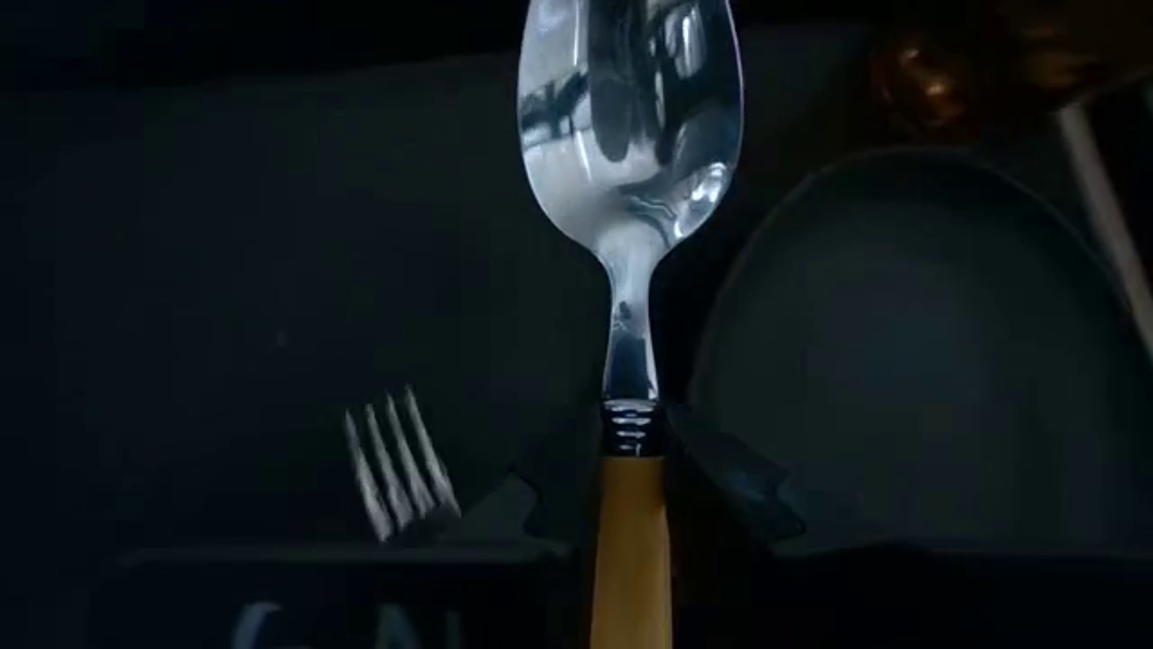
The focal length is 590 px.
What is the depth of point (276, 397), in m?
0.156
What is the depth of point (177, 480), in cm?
14.5
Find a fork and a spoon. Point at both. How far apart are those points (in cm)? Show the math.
Fork: at (402, 502), depth ≈ 16.4 cm
Spoon: at (631, 62), depth ≈ 10.8 cm
Difference across the image ≈ 11.5 cm
Depth difference = 16.4 − 10.8 = 5.6 cm
Distance = √(difference across the image² + depth difference²) = √(11.5² + 5.6²) = 12.8 cm
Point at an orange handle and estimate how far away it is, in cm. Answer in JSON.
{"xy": [631, 586], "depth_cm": 9.8}
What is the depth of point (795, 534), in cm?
6.0
